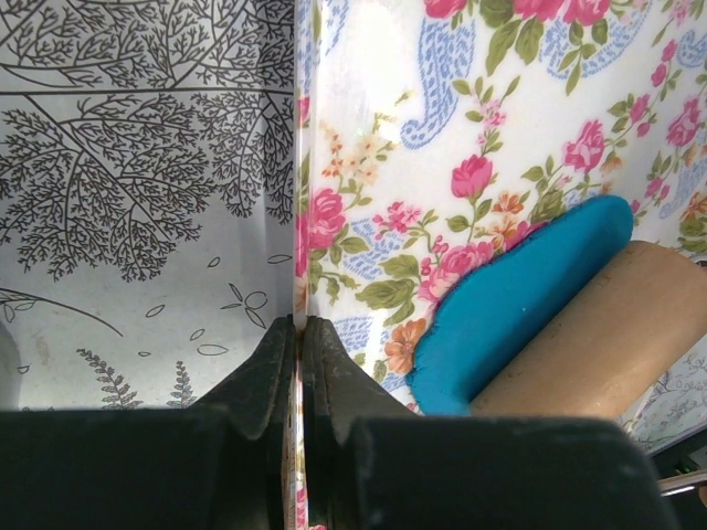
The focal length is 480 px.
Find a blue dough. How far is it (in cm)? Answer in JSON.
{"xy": [515, 287], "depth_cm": 17.9}
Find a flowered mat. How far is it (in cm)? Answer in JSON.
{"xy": [504, 88], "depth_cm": 13.9}
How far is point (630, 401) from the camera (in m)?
0.171
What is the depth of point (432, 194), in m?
0.148
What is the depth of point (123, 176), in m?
0.112
